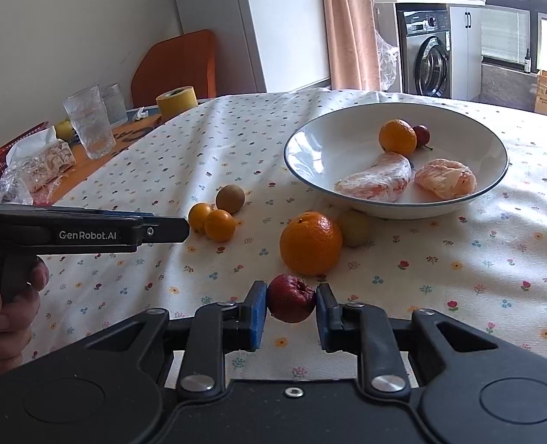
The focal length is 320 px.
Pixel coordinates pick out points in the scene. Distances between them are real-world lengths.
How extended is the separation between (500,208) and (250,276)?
21.1cm

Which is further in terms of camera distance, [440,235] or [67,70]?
[67,70]

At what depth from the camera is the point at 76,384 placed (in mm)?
52

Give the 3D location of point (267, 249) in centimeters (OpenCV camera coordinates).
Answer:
(-0.4, 2.0, 24.7)

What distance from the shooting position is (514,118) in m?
0.356

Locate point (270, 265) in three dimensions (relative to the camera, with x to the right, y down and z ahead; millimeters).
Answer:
(-2, 31, 233)

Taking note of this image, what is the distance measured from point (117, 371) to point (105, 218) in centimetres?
11.9

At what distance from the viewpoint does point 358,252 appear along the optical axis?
0.226 metres

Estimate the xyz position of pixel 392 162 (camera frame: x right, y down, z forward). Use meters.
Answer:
(0.105, -0.053, 0.272)

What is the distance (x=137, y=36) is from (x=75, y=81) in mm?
331

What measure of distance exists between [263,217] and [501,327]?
0.201 m

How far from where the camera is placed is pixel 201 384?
0.188 feet

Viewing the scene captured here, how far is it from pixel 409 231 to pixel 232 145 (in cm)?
27.2

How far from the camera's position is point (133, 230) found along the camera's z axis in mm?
172

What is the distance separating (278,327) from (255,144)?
0.899ft

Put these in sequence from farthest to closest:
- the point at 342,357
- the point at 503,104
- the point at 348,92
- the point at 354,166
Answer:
the point at 503,104, the point at 348,92, the point at 354,166, the point at 342,357

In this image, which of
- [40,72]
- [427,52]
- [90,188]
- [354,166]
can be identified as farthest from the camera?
[427,52]

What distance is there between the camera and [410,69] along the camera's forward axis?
57.71 inches

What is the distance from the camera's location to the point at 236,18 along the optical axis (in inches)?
37.30

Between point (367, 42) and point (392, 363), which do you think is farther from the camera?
point (367, 42)

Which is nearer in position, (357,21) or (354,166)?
(354,166)

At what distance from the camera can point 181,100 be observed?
0.578 meters

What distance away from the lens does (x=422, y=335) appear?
75 mm
